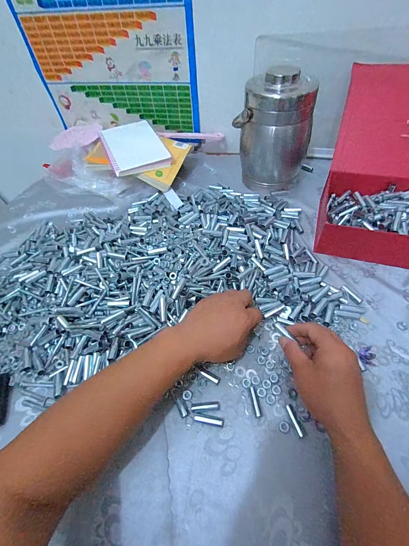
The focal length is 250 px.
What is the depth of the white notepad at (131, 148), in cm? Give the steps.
Edge pixels: (106, 155), (162, 141)
Physical span ≈ 15.6 cm
Span in pixels = sqrt((162 - 106)^2 + (155 - 141)^2) = 58 px
Distance = focal length * physical span / span in pixels = 250 * 15.6 / 58 = 67.2 cm
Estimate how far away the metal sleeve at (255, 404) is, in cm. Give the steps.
Edge pixels: (251, 385), (259, 418)
Physical span ≈ 4.6 cm
Span in pixels = sqrt((259 - 251)^2 + (418 - 385)^2) = 34 px
Distance = focal length * physical span / span in pixels = 250 * 4.6 / 34 = 33.8 cm
